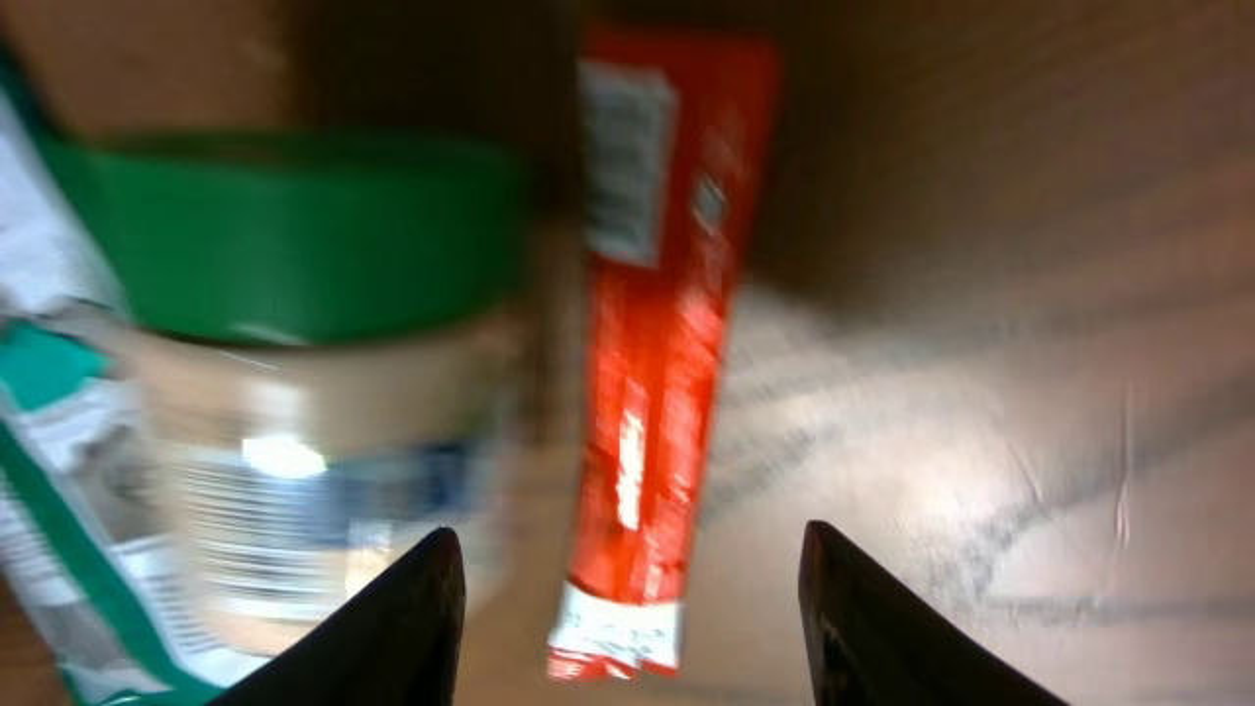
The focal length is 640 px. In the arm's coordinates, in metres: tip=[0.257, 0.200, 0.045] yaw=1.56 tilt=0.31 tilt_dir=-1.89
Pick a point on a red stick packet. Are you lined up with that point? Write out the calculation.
Red stick packet: at (677, 87)
Spot straight below the gripper: (692, 427)
Error right in the picture ≈ -0.002 m
Error up in the picture ≈ 0.071 m
Picture right, in the arm's axes = (cos(yaw), sin(yaw)) = (cos(1.56), sin(1.56)) = (0.011, 1.000)
Picture up, in the arm's axes = (-sin(yaw), cos(yaw)) = (-1.000, 0.011)
Move = error right × picture right + error up × picture up = -0.002 × (0.011, 1.000) + 0.071 × (-1.000, 0.011) = (-0.071, -0.001) m
New position = tip + move = (0.257, 0.200) + (-0.071, -0.001) = (0.186, 0.199) m
Distance to move = √((-0.071)² + (-0.001)²) = 0.071 m
Lined up (within 0.02 m)? 0.071 ≥ 0.02, so no
